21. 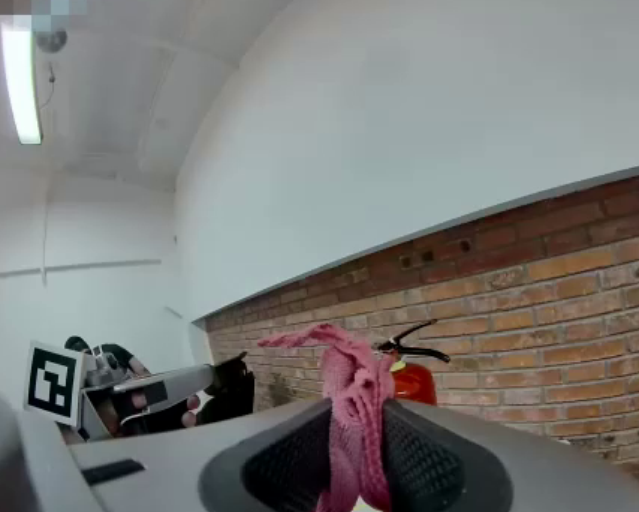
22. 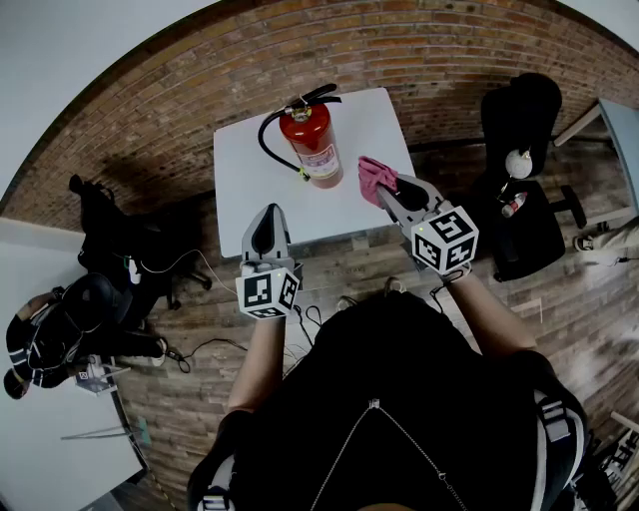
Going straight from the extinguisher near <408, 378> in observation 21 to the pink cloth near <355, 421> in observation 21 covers 0.261 metres.
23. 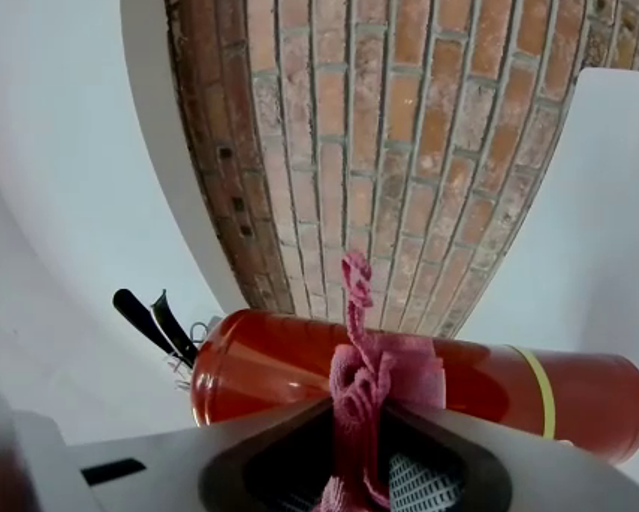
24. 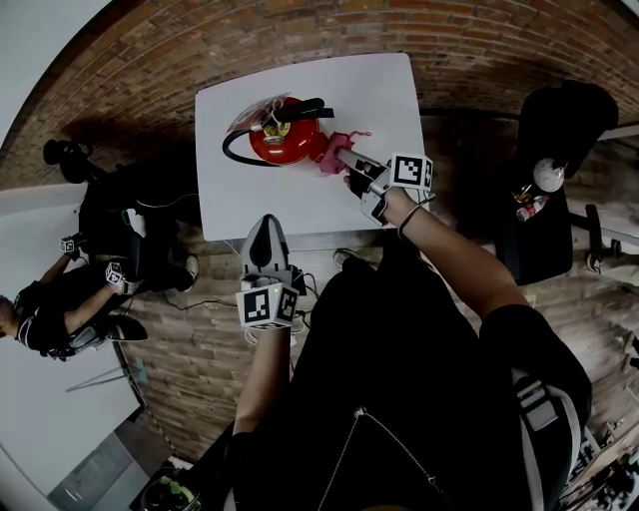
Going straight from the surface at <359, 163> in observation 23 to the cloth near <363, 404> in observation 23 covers 0.406 metres.
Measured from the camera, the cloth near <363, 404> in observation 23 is 0.085 metres away.
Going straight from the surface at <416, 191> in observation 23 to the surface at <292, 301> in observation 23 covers 0.510 metres.
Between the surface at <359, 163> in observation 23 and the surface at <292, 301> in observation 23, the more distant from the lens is the surface at <292, 301> in observation 23.
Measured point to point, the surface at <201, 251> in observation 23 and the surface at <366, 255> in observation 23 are 0.387 metres apart.
